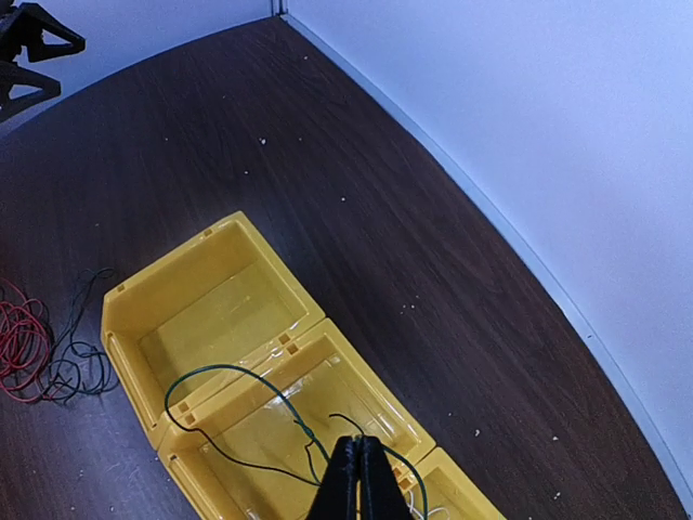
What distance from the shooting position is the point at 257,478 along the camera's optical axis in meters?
0.265

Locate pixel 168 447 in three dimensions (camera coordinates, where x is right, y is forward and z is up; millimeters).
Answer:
(-135, 223, -140)

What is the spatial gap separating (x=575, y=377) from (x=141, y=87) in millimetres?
746

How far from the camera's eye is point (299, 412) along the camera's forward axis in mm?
295

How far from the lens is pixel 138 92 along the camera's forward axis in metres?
0.500

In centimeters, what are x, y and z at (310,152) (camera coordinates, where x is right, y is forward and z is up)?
(-5.2, 44.3, 13.1)

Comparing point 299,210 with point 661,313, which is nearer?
point 661,313

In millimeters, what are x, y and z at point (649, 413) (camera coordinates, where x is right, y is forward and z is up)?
(344, 301, -180)

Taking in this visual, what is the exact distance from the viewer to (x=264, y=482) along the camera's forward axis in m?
0.263

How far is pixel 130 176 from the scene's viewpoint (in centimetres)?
41.3

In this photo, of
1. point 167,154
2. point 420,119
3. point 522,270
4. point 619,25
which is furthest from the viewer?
point 420,119

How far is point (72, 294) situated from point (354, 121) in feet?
1.365

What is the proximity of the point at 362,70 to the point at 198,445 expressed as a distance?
55.5 centimetres

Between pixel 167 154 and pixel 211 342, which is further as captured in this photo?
pixel 167 154

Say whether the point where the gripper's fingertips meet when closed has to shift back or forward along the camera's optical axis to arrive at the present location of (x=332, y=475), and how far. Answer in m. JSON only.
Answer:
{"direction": "back", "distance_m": 0.020}

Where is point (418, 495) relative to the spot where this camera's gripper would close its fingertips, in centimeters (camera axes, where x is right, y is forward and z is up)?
(5.3, 16.1, -13.9)

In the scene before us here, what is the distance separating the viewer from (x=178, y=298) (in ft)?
1.025

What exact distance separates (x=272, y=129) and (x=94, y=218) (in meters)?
0.259

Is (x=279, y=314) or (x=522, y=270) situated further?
(x=522, y=270)

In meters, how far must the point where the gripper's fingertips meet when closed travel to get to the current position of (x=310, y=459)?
0.220

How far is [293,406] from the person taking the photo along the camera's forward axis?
297 millimetres

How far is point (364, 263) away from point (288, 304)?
102 mm

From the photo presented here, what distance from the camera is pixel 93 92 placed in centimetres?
50.5

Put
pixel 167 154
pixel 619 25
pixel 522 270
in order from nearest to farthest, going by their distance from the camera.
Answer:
pixel 619 25, pixel 522 270, pixel 167 154

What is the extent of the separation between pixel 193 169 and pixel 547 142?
40.5 cm

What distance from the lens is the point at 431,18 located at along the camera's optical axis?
365 millimetres

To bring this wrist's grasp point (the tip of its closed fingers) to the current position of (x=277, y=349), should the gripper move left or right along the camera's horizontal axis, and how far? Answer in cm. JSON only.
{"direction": "left", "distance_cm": 5.3}
